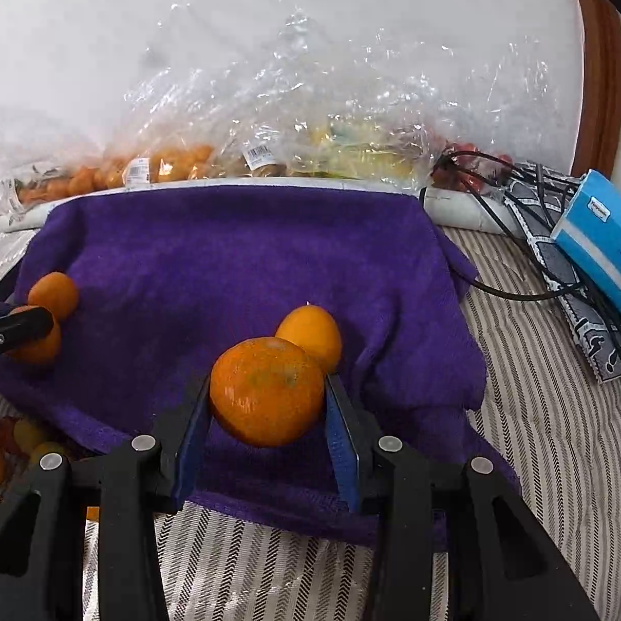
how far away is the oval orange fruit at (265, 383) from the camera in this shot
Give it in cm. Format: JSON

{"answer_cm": 10.2}

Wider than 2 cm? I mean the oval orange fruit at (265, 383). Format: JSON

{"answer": true}

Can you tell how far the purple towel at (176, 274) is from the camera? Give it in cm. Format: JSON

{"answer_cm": 22.2}

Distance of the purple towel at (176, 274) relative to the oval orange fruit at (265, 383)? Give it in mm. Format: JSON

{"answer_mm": 145}

